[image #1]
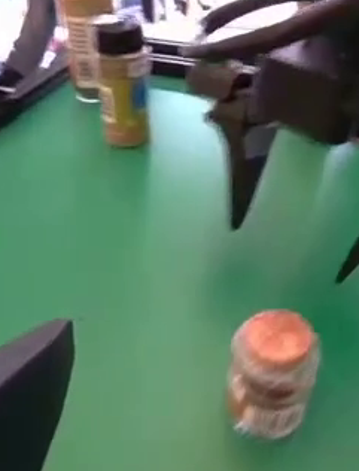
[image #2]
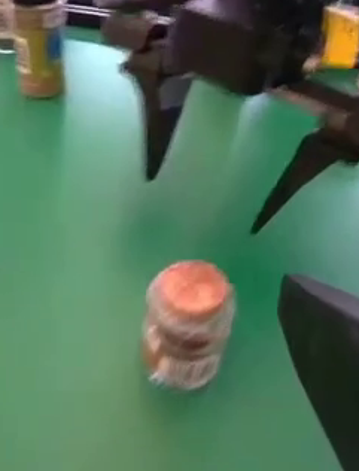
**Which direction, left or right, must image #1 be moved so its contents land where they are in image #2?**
Left

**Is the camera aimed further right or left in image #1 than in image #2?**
Left

